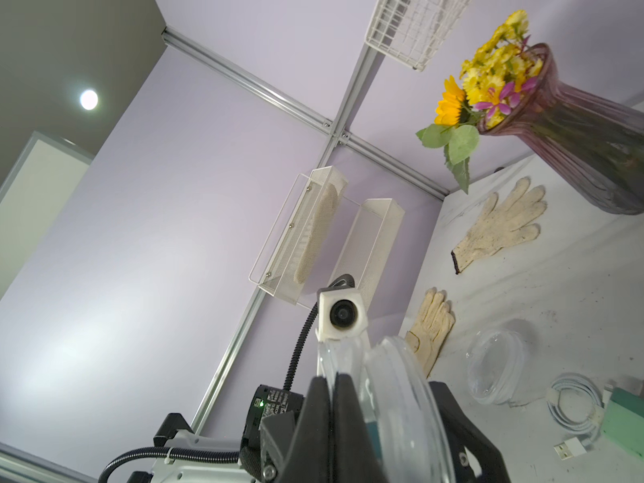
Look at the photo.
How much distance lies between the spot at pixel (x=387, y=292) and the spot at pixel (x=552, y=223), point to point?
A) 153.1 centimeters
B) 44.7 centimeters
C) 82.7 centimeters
B
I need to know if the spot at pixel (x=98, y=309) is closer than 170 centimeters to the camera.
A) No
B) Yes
B
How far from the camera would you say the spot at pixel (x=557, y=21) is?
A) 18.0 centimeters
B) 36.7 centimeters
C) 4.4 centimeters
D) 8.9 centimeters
B
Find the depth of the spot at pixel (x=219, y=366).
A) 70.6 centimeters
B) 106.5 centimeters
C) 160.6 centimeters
A
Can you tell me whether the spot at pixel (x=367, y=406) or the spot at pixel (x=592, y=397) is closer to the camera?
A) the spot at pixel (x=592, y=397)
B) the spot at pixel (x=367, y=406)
B
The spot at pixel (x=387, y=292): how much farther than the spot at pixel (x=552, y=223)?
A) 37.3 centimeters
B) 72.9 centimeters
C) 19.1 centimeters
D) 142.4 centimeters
A
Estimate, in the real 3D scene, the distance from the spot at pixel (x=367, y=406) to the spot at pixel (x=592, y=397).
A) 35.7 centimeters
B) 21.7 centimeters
A
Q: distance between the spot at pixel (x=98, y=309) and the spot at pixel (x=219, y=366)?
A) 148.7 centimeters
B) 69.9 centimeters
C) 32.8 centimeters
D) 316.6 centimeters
C
